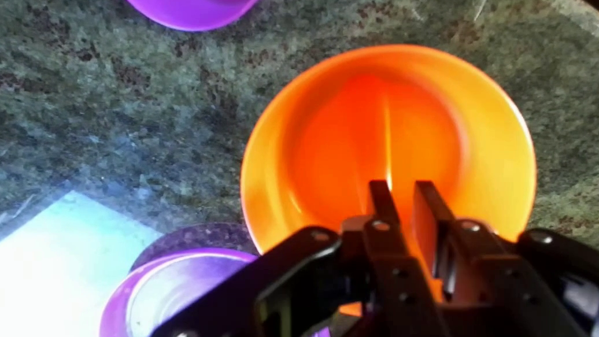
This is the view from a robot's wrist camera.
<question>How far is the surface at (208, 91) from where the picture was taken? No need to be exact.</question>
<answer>approx. 29cm</answer>
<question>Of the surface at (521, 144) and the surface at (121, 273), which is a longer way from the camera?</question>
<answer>the surface at (121, 273)</answer>
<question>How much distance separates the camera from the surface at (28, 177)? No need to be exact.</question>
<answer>approx. 32cm</answer>
